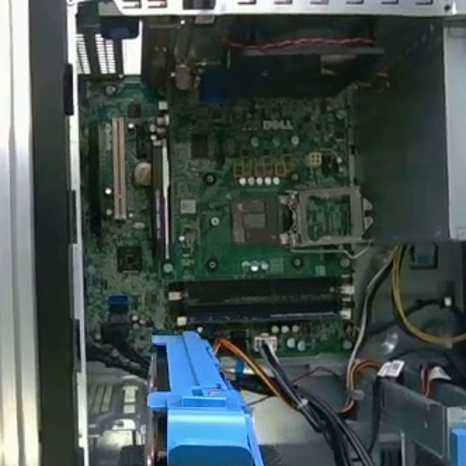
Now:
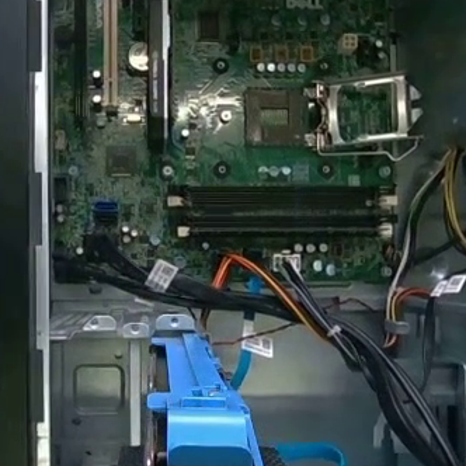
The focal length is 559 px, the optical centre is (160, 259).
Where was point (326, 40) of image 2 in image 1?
[296, 154]
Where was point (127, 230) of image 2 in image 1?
[136, 319]
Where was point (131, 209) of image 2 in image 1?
[138, 299]
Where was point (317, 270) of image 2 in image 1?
[291, 346]
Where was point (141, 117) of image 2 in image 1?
[145, 224]
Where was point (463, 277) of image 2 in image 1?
[401, 362]
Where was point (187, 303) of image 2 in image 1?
hidden
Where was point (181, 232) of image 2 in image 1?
[180, 321]
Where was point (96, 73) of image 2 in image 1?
[107, 189]
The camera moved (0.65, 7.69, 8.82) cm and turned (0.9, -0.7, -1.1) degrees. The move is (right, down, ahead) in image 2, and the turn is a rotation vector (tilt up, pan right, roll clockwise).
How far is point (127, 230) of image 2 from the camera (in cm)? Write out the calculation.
Match in image 1: (136, 319)
Lens distortion: small
Without the rotation = (136, 319) rotated by (-0.9, 0.7, 1.1) degrees = (142, 327)
Disparity in y = 327 - 230 = 97 px
Pixels from centre = 327 - 259 = 68 px
Depth = (focal length · move down - pixels from centre · move ahead) / disparity = (559 · 7.69 - 68 · 8.82) / 97 = (4298.71 - 599.76) / 97 = 3698.95 / 97 = 38.1 cm
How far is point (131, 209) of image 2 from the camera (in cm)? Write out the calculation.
Match in image 1: (138, 299)
Lens distortion: small
Without the rotation = (138, 299) rotated by (-0.9, 0.7, 1.1) degrees = (144, 307)
Disparity in y = 307 - 209 = 98 px
Pixels from centre = 307 - 259 = 48 px
Depth = (focal length · move down - pixels from centre · move ahead) / disparity = (559 · 7.69 - 48 · 8.82) / 98 = (4298.71 - 423.36) / 98 = 3875.35 / 98 = 39.5 cm
